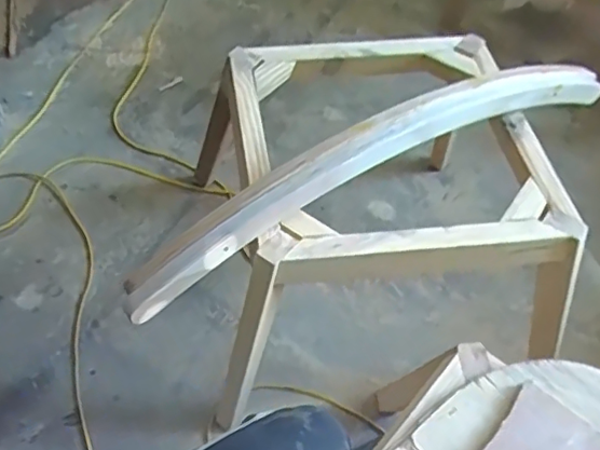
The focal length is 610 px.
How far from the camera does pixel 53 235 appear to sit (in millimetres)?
1232

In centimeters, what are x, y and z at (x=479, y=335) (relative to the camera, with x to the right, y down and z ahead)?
(33.8, 20.9, 119.6)

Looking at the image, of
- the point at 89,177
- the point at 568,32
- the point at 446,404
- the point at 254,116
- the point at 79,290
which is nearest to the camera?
the point at 446,404

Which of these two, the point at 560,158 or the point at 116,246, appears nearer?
the point at 116,246

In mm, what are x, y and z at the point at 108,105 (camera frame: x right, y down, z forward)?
(-506, -317, 1587)

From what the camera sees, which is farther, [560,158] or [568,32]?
[568,32]

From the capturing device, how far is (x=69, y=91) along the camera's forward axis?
169.5 centimetres

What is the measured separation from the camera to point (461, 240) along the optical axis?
84.3 centimetres

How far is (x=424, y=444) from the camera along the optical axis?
65.4cm

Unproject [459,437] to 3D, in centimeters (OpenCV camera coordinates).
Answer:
(16.7, 22.4, 66.4)

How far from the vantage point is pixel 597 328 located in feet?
4.11

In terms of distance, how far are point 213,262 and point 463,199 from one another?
82.1 centimetres

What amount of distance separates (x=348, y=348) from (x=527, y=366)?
51.3 cm

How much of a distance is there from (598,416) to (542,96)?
558mm

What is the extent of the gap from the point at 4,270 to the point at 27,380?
9.47 inches

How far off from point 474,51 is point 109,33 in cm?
123.7

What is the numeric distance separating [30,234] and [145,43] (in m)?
0.79

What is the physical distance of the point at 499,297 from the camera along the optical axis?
1.30 meters

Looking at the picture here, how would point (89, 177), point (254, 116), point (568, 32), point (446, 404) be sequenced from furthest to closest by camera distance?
point (568, 32)
point (89, 177)
point (254, 116)
point (446, 404)

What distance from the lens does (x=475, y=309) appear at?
1.22 m

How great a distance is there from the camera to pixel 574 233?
34.92 inches

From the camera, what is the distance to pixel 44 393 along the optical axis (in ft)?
3.45
